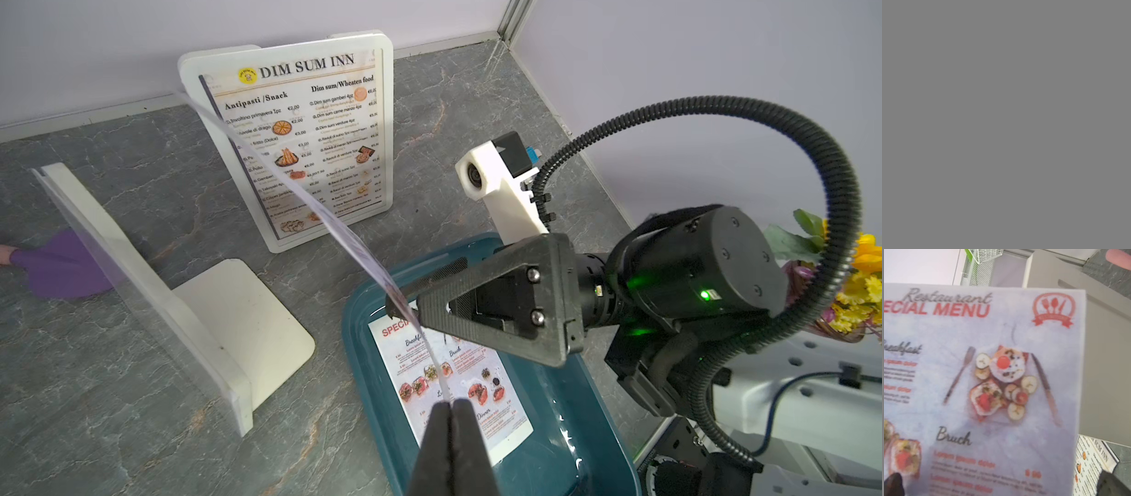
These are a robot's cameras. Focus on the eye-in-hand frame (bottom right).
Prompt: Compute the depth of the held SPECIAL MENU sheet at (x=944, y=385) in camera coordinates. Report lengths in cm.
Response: It's roughly 10 centimetres from the lens.

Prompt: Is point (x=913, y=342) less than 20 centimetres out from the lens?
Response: Yes

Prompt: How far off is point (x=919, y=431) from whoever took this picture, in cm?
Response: I'd estimate 10 centimetres.

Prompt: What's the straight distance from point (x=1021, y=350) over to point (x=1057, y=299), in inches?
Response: I get 1 inch.

